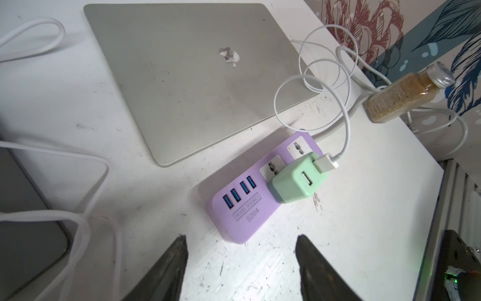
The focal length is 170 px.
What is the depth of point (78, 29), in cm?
19.7
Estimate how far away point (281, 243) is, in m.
0.193
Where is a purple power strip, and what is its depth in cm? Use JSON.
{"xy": [238, 214], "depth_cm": 15.7}
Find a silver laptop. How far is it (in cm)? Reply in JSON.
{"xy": [194, 99], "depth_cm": 20.6}
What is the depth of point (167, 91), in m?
0.197
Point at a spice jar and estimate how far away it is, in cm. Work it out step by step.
Pixel: (414, 89)
Opposite edges: (402, 77), (416, 107)
Size in the image = sqrt((416 - 402)^2 + (107 - 77)^2) = 33 px
True size ≈ 5.7 cm
Distance from the camera = focal length * true size / size in the image = 170 * 5.7 / 33 = 29.4 cm
